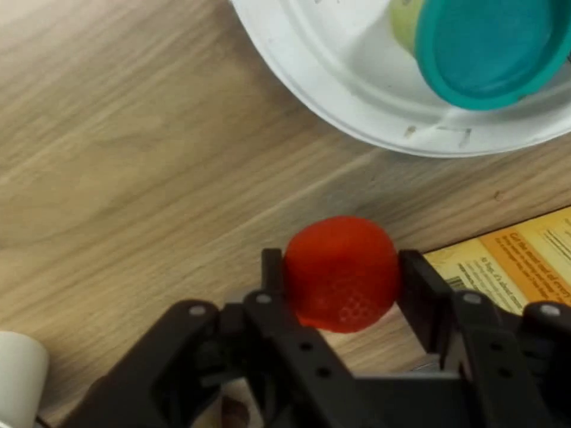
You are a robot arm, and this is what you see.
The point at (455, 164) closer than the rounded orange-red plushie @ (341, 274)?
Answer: Nope
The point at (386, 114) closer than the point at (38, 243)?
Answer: Yep
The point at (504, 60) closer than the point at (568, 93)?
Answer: Yep
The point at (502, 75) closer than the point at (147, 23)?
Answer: Yep
